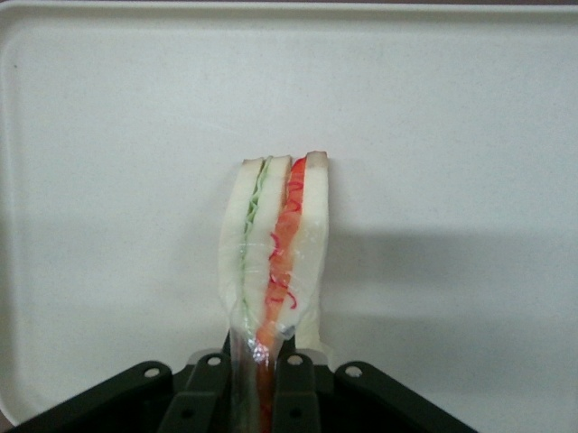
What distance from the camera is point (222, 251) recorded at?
0.147m

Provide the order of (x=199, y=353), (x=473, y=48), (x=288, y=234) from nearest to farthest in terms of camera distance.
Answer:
(x=288, y=234), (x=473, y=48), (x=199, y=353)

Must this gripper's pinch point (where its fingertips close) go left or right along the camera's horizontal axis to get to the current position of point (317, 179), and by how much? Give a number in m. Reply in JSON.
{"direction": "right", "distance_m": 0.024}

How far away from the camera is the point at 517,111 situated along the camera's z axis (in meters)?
0.192

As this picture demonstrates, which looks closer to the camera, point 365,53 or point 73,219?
point 365,53

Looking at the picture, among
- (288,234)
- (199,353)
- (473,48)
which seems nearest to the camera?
(288,234)

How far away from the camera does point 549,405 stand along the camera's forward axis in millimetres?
212

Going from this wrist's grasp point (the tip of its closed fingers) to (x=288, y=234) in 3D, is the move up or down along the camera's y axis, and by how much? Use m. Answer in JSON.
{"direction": "up", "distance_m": 0.047}

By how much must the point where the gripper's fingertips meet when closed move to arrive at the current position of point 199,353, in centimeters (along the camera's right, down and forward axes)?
(-4.4, 2.8, 4.9)

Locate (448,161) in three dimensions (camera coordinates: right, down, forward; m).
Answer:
(0.089, -0.034, 0.198)

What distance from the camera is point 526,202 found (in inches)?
7.80

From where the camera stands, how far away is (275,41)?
0.197m

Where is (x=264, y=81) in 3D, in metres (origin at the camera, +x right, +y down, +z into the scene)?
(-0.016, -0.080, 0.200)

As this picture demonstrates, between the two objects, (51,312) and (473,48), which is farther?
(51,312)

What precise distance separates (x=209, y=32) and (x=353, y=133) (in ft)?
0.331

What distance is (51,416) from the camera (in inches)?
3.59

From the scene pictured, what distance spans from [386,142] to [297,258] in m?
0.098

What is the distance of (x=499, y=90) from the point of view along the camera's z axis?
192mm

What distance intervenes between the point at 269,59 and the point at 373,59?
0.058 meters

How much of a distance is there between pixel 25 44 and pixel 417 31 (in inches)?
8.91

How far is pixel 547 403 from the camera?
0.695 feet

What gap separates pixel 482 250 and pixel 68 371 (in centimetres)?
27.5

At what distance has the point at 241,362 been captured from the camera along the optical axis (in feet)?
0.414

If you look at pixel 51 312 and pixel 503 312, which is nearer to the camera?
pixel 503 312

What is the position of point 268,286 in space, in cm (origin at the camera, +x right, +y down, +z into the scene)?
(-0.9, 2.5, 13.6)

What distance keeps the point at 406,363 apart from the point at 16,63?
0.297 m

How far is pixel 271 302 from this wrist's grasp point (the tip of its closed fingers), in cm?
3.8
